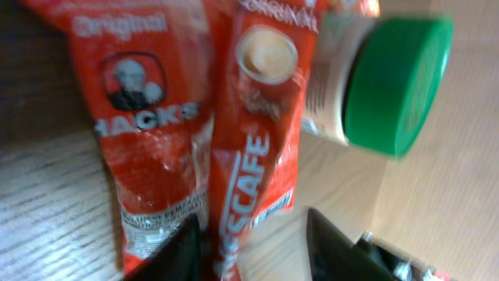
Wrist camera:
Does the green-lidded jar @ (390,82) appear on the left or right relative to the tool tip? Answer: right
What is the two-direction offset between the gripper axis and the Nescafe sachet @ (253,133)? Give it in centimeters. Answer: right by 0.2 cm, then up by 3.7 cm
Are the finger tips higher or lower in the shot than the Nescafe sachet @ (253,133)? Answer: lower
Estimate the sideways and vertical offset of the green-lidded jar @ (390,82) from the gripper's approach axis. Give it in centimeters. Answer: right by 5.6 cm, then up by 5.0 cm
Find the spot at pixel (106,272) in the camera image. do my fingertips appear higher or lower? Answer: higher
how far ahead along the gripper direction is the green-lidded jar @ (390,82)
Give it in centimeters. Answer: 2.8 cm
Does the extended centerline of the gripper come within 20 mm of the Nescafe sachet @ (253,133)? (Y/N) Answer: N
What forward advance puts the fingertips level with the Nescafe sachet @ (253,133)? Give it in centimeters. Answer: 0.8 cm
